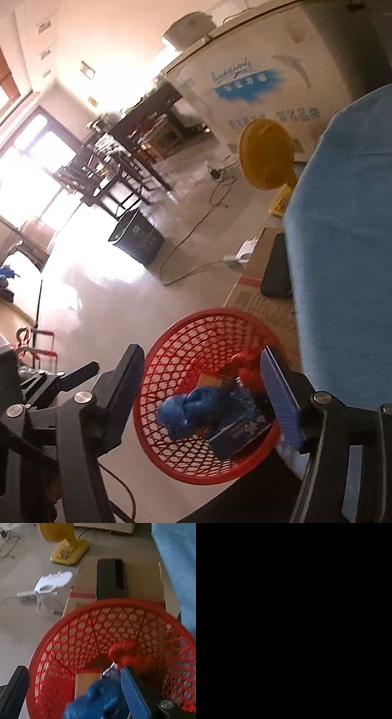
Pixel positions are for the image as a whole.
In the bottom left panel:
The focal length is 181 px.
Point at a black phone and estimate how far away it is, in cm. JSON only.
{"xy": [111, 578], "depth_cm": 43.8}
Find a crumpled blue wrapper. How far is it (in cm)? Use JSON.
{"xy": [92, 712], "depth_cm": 22.1}
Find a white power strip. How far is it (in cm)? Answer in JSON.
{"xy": [27, 596], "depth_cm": 102.3}
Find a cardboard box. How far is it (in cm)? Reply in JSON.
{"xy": [141, 580], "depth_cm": 43.8}
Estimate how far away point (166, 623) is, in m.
0.237
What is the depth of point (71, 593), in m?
0.454
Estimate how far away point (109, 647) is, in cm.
32.0
